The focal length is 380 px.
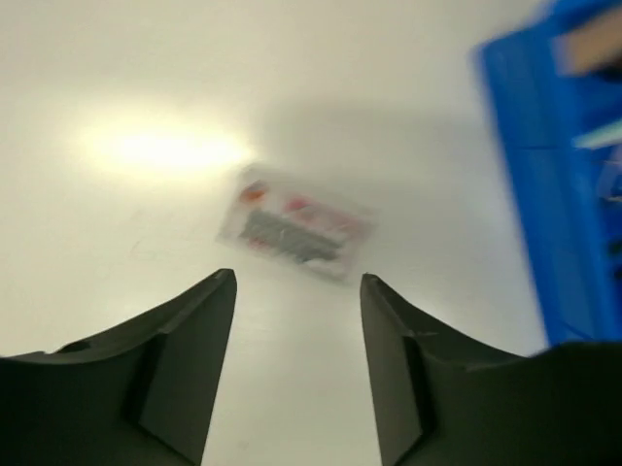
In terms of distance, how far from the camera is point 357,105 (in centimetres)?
30.3

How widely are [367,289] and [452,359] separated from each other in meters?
0.071

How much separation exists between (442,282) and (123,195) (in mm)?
279

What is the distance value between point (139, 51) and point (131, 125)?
5.4cm

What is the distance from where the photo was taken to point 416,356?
7.2 cm

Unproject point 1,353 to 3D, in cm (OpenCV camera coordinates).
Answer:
(-25.8, 9.8, 31.5)

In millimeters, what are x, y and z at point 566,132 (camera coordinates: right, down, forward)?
(160, -66, 237)

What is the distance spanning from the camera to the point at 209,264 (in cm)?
31.8

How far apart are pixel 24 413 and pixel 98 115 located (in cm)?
29.2

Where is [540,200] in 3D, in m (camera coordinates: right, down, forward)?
(0.177, -0.028, 0.291)

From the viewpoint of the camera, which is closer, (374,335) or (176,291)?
(374,335)

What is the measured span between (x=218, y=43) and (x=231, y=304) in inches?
8.73

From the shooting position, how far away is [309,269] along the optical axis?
327mm

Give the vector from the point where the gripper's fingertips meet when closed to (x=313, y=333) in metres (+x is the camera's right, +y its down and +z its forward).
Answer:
(0.008, 0.070, 0.191)

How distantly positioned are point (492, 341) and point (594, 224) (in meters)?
0.154

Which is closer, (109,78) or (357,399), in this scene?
(109,78)

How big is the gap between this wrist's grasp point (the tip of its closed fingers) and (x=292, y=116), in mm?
188

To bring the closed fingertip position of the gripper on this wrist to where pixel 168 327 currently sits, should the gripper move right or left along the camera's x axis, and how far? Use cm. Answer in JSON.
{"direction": "left", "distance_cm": 2.7}

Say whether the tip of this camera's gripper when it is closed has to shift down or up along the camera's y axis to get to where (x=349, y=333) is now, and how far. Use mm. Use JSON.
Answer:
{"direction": "down", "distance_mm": 71}

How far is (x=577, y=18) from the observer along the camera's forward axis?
256 mm

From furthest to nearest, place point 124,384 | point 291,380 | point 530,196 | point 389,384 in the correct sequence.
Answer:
point 291,380
point 530,196
point 389,384
point 124,384

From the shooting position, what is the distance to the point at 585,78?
309mm

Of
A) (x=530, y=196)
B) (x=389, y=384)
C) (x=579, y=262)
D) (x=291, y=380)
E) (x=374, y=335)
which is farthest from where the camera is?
(x=291, y=380)

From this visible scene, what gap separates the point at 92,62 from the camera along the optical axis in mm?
277

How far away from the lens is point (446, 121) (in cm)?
31.3

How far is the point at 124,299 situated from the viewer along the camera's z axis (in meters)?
0.317

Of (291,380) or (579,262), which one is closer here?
(579,262)
